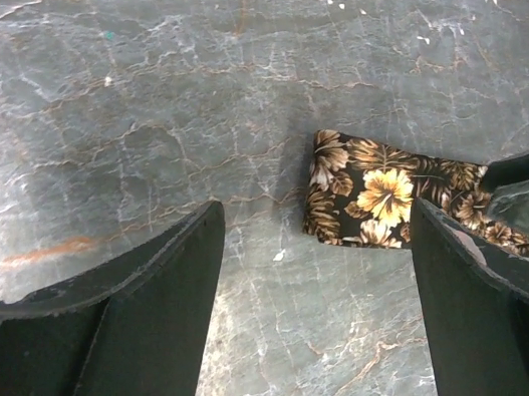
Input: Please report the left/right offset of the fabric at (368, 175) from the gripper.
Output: right 23 millimeters
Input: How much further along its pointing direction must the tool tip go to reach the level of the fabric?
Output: ~32 millimeters
